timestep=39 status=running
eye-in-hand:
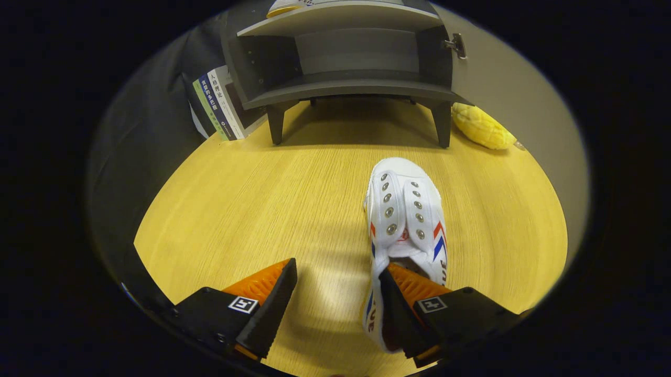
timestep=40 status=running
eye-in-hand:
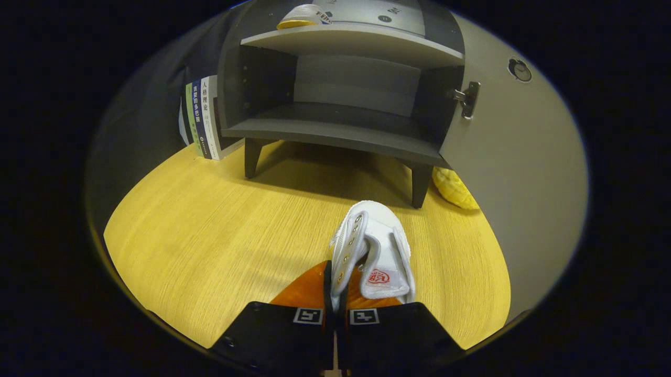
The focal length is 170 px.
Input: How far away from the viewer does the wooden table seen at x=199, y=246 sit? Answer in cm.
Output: 17.8 cm
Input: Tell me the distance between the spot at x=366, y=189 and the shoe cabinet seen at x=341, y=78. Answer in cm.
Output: 34.4 cm
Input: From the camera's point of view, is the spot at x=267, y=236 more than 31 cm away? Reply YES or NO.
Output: NO
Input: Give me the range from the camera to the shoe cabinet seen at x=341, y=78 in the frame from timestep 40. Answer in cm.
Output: 35.1 cm
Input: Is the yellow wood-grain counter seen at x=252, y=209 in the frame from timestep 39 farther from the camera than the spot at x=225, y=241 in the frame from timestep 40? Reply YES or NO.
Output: YES
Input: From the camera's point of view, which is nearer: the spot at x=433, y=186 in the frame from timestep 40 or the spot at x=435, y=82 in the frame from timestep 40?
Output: The spot at x=435, y=82 in the frame from timestep 40
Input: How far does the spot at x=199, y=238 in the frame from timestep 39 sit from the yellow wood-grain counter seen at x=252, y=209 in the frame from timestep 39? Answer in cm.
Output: 12.4 cm
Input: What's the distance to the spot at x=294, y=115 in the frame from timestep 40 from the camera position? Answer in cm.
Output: 26.6 cm
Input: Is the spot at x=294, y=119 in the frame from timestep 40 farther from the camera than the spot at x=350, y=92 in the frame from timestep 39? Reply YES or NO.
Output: YES
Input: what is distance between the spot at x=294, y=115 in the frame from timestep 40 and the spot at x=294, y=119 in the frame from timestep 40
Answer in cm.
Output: 2.5 cm
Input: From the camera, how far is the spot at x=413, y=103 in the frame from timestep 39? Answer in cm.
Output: 37.7 cm
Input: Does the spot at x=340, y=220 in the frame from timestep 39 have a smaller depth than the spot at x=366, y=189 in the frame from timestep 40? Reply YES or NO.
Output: YES
